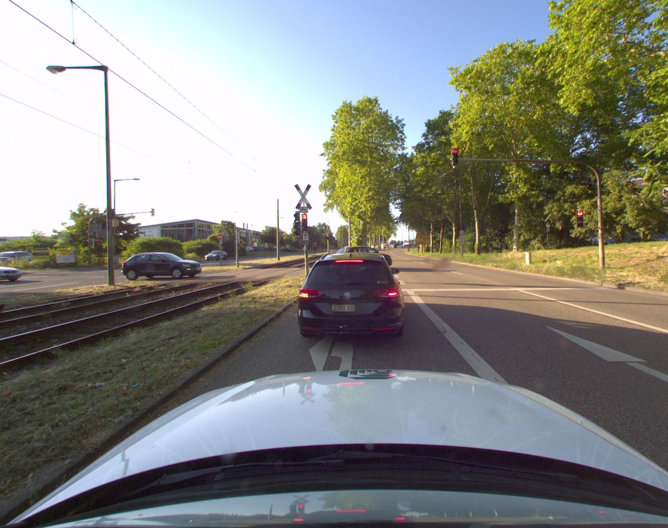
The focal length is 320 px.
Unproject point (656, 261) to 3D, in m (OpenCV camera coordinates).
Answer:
(14.27, -0.10, 13.11)

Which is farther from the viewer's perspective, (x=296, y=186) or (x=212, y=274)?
(x=212, y=274)

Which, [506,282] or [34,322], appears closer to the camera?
[34,322]

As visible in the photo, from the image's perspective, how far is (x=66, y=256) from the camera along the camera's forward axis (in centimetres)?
3630

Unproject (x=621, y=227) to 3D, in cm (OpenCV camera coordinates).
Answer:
(2209, -274, 2291)

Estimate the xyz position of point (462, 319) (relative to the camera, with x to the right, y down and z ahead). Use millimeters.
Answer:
(2758, 1152, 6743)

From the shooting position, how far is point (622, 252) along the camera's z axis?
15691 mm

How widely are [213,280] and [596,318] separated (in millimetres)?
15654

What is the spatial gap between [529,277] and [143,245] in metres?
49.5

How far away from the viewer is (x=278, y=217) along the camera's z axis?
144 feet

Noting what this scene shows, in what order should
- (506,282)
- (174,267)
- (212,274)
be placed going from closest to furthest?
(506,282)
(174,267)
(212,274)

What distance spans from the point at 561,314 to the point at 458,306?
227 centimetres

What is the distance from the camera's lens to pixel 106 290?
14.2 m

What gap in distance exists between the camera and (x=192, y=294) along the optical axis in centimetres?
1237

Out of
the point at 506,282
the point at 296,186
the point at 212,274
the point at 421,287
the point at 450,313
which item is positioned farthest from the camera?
the point at 212,274

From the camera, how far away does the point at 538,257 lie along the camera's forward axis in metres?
22.4

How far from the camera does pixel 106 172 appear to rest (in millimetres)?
15370

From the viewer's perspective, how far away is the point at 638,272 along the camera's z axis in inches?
474

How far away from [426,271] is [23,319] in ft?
57.3

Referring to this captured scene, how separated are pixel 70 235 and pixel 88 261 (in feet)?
10.8

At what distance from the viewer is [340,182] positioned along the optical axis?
138 ft

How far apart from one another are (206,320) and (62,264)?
1582 inches

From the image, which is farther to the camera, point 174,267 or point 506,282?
point 174,267
